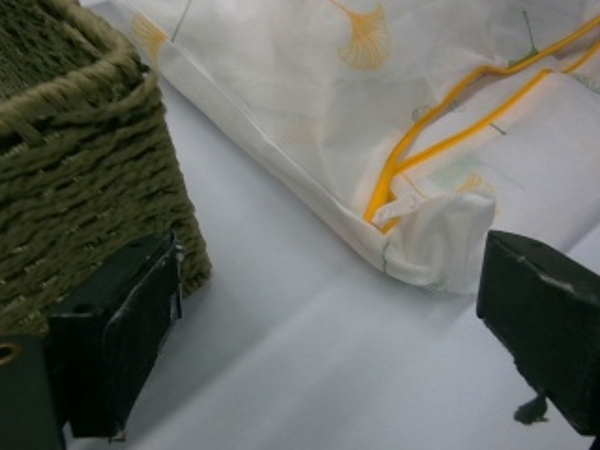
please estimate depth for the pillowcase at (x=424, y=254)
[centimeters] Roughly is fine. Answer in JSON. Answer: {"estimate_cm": 19}
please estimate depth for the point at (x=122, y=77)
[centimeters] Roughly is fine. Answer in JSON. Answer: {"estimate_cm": 10}
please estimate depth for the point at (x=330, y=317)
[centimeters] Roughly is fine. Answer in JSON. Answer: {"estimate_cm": 19}
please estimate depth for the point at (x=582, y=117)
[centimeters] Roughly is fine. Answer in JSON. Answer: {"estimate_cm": 30}
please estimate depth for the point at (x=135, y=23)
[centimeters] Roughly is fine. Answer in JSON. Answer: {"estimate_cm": 27}
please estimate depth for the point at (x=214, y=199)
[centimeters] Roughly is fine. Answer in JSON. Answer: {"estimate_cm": 23}
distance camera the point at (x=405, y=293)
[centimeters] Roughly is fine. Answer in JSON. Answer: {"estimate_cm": 20}
